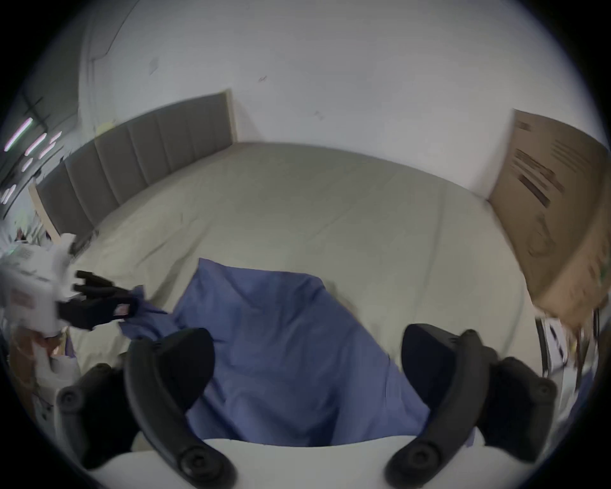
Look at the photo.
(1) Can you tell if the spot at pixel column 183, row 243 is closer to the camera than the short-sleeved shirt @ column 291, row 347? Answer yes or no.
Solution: No.
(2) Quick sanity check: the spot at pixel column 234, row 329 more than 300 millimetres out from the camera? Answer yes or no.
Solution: No.
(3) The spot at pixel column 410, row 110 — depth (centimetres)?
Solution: The camera is 54.2 centimetres from the spot at pixel column 410, row 110.
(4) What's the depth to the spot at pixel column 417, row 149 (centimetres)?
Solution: Its depth is about 63.5 centimetres.
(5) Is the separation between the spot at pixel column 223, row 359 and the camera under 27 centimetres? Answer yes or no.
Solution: Yes.
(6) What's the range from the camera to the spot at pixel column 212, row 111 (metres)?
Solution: About 0.736 metres.
